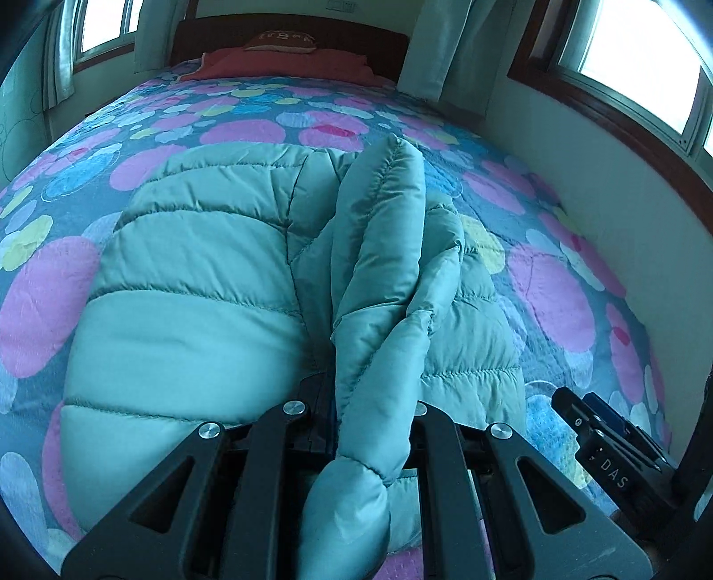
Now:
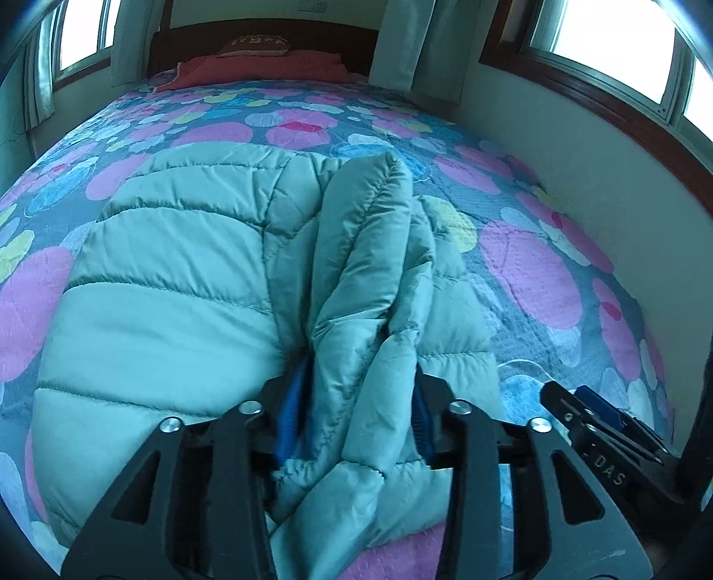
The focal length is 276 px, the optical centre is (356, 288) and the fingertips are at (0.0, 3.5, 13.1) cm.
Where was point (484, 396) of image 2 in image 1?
[514, 408]
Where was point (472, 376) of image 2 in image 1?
[505, 390]
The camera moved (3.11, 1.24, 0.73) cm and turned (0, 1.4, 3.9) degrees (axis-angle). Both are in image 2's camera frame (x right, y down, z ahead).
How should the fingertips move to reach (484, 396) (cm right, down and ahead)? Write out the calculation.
In image 1: (514, 408)
Lens distortion: too large to triangulate
Depth ≈ 12.5 cm
Right of the camera ≈ 6.7 cm
Down from the camera ≈ 5.7 cm
From the fingertips = (right, down, depth) − fingertips = (6.7, 5.7, 12.5) − (0.0, 3.5, 13.1) = (6.7, 2.2, -0.6) cm
Is that point where the fingertips would close? no
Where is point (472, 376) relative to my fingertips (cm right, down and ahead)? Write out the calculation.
In image 1: (505, 390)
Lens distortion: too large to triangulate
Depth ≈ 13.1 cm
Right of the camera ≈ 6.1 cm
Down from the camera ≈ 4.6 cm
From the fingertips = (right, down, depth) − fingertips = (6.1, 4.6, 13.1) − (0.0, 3.5, 13.1) = (6.1, 1.1, 0.0) cm
Is that point where the fingertips would close? no
